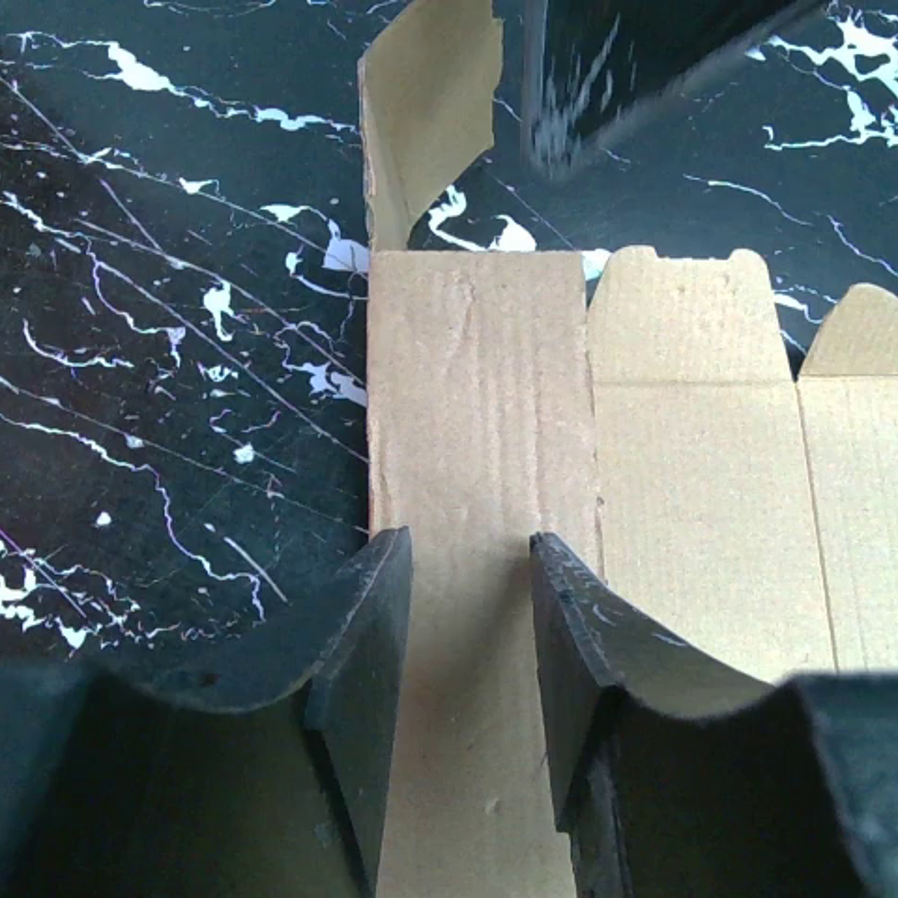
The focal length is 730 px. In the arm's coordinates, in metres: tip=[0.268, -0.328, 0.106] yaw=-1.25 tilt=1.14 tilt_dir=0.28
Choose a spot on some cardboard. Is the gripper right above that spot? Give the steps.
Cardboard: pixel (481, 434)
Going straight down, the gripper lands at: (467, 552)
Error right in the image ≈ 0.003 m
Error up in the image ≈ 0.025 m
Image right, in the arm's axes = (cos(yaw), sin(yaw)) = (cos(-1.25), sin(-1.25)) = (0.315, -0.949)
Image up, in the arm's axes = (-sin(yaw), cos(yaw)) = (0.949, 0.315)
Move = error right × image right + error up × image up = 0.003 × (0.315, -0.949) + 0.025 × (0.949, 0.315) = (0.025, 0.005) m
Goal = tip + move = (0.268, -0.328) + (0.025, 0.005) = (0.293, -0.323) m
Distance to move = √(0.025² + 0.005²) = 0.025 m
Lined up (within 0.02 m)? 0.025 ≥ 0.02, so no
